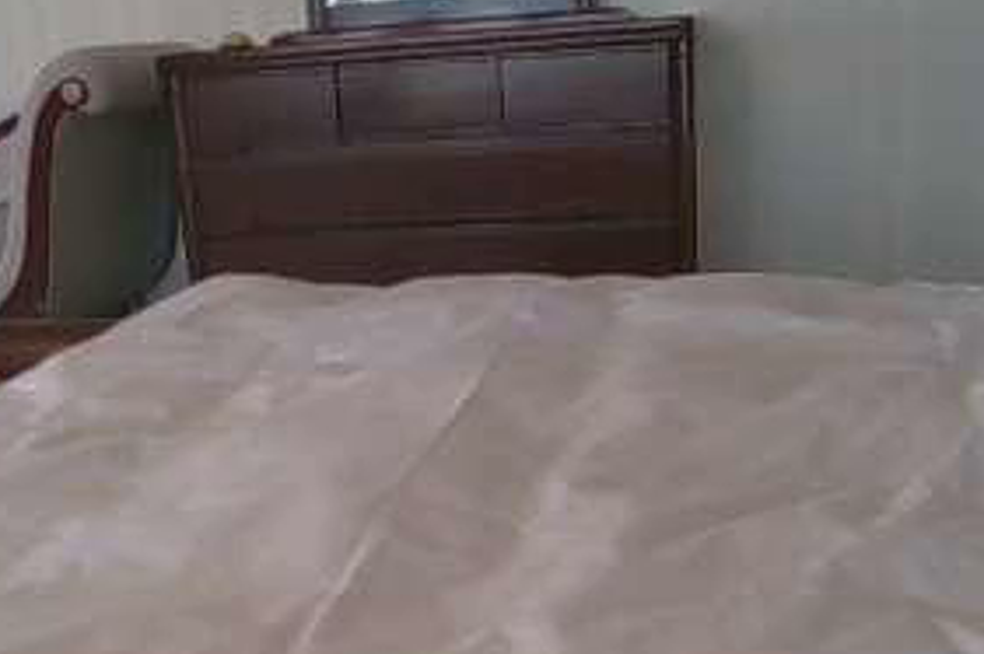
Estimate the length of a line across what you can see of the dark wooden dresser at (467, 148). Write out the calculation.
Physical size ~ 112.8 cm
Opposite edges: (179, 156), (690, 143)
Size in pixels = sqrt((690 - 179)**2 + (156 - 143)**2) = 511 px
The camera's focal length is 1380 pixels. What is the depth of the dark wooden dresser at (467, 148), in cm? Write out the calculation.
Depth = focal length * physical size / size in pixels = 1380 * 112.8 / 511 = 304.6 cm
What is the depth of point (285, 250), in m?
3.10
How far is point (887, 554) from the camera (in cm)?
73.9
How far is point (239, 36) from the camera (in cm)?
335.5
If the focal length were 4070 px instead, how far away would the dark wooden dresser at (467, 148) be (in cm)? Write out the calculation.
Depth = focal length * physical size / size in pixels = 4070 * 112.8 / 511 = 898.4 cm
